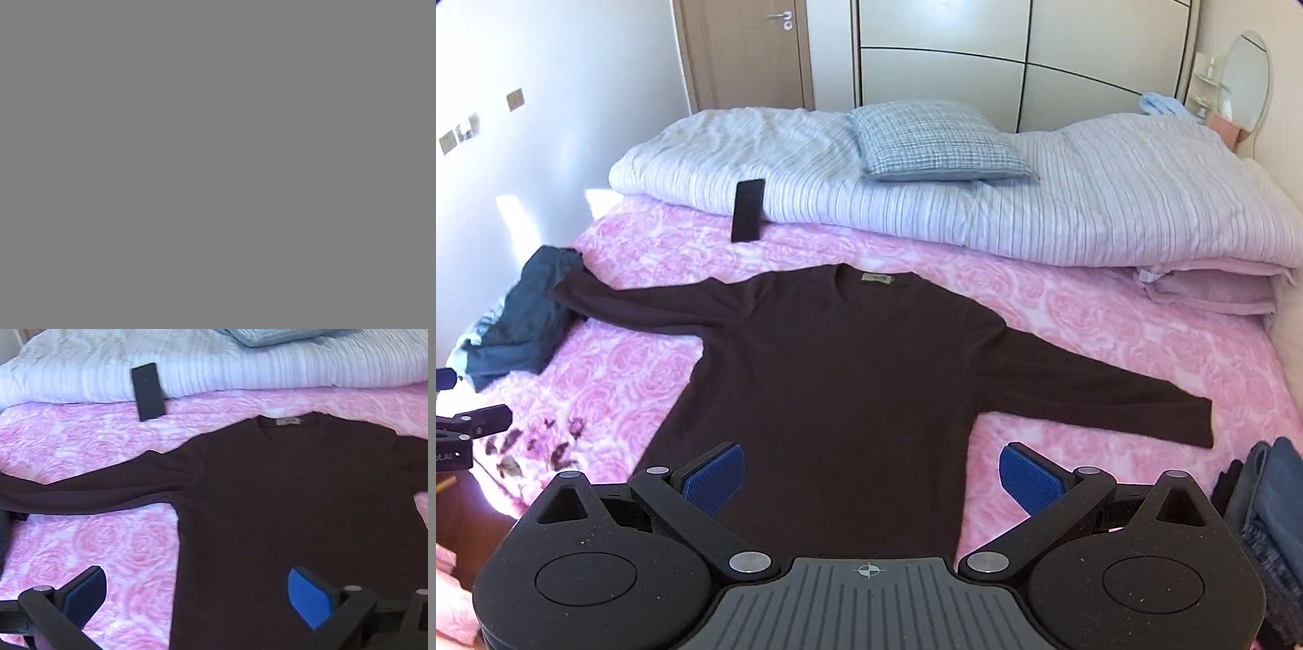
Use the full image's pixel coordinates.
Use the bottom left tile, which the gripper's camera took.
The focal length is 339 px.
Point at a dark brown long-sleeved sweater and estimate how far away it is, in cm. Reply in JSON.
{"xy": [293, 510], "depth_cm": 62.0}
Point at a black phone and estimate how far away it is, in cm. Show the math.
Location: (150, 390)
Opposite edges: (134, 394), (162, 388)
Apparent size = √((162 - 134)² + (394 - 388)²) = 29 px
Actual size ≈ 7.9 cm
Depth = focal length × actual size / apparent size = 339 × 7.9 / 29 = 92.3 cm
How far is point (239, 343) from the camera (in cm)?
88.6
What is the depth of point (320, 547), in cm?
55.6
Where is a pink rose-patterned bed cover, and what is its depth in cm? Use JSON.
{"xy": [97, 545], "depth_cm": 62.9}
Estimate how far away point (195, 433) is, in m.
0.816
